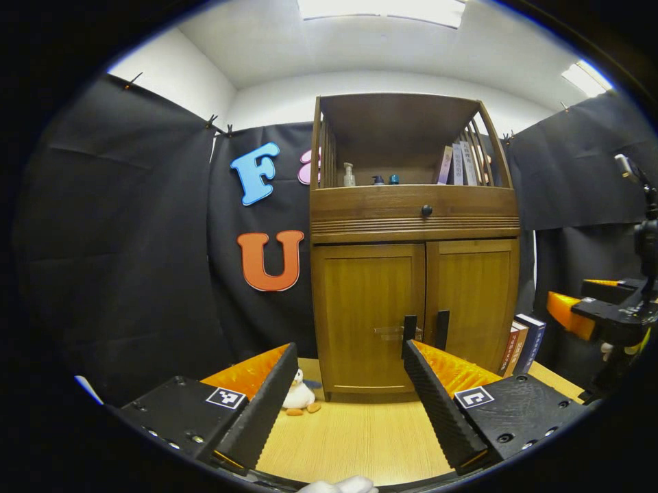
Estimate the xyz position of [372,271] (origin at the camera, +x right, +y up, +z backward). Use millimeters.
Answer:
(97, -64, -480)

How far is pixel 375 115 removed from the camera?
0.609 meters

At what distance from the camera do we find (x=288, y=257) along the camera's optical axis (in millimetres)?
914

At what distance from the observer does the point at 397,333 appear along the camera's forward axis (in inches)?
18.42

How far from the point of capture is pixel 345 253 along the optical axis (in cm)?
49.1

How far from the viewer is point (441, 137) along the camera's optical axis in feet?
2.231

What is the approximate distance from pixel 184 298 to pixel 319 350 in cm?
61.6

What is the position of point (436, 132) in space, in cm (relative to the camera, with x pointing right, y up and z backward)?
(39.2, 50.1, -65.4)

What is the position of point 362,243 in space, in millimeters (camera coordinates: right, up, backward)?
(75, 8, -484)

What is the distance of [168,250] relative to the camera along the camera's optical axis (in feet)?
2.301

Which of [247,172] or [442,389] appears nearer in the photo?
[442,389]

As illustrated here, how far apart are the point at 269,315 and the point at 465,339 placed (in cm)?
78.8

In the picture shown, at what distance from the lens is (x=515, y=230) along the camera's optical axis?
1.288 ft

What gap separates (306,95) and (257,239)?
37.87 inches

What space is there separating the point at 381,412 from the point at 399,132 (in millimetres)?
1080

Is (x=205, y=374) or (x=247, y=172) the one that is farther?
(x=247, y=172)

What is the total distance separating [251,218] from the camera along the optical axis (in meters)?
0.945

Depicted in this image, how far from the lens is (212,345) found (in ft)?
2.613

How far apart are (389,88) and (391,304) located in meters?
1.310

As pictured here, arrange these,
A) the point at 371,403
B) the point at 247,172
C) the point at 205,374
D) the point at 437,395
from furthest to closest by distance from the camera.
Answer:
the point at 247,172
the point at 205,374
the point at 371,403
the point at 437,395

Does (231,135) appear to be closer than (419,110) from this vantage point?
No

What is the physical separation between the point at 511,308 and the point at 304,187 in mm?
923

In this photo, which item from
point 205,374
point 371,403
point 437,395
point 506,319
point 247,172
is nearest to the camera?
point 437,395
